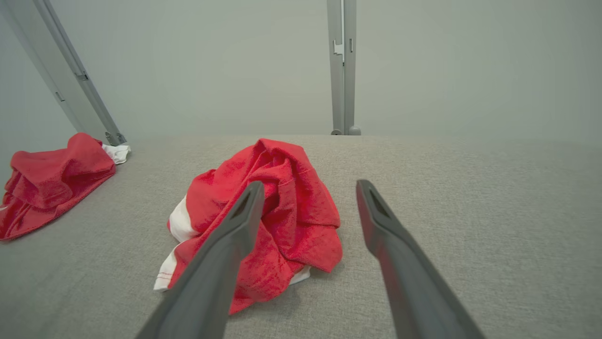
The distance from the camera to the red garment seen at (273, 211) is 19.0 centimetres.
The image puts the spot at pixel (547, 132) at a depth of 62.5 centimetres.
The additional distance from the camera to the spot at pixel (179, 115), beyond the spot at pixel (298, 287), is 67.8 centimetres.
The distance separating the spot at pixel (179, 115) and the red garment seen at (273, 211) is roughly 86.5 centimetres.
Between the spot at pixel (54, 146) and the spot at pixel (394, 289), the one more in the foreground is the spot at pixel (394, 289).
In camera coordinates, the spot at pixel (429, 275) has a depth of 6.3 centimetres.
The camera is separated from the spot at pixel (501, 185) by 28.9 centimetres.
